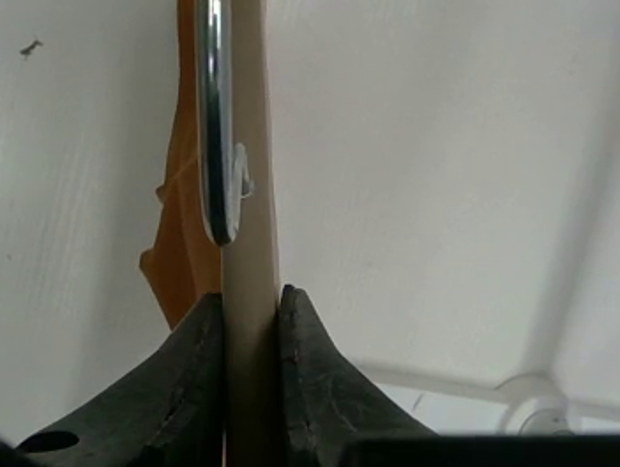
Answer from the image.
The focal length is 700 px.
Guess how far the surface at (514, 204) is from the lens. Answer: About 17.3 inches.
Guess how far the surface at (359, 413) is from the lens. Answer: About 3.3 inches.
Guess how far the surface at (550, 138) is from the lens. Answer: About 17.0 inches.
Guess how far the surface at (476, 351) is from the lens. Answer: About 18.2 inches.
